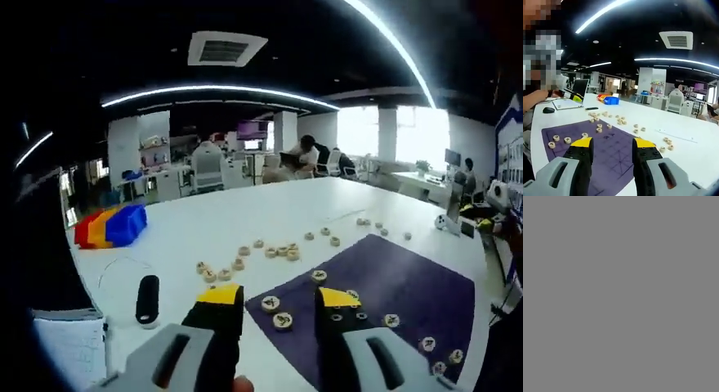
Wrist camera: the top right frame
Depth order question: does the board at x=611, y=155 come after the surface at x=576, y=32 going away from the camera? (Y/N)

N.

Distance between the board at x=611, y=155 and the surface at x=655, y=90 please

395.0 centimetres.

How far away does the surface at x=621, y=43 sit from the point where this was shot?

272.9 centimetres.

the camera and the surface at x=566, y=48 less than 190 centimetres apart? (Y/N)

N.

